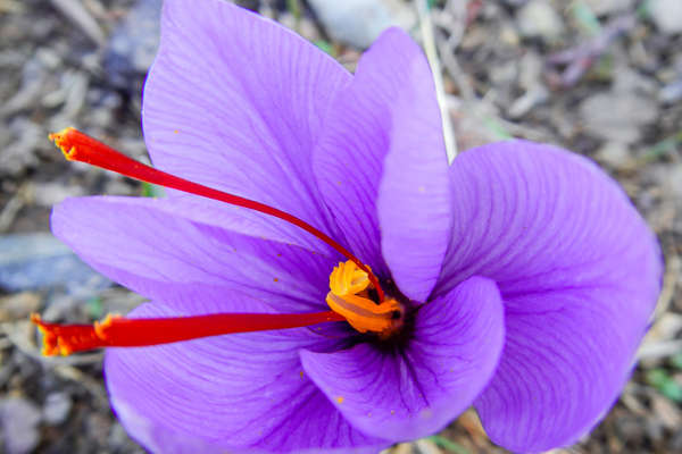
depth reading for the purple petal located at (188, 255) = 3.2 inches.
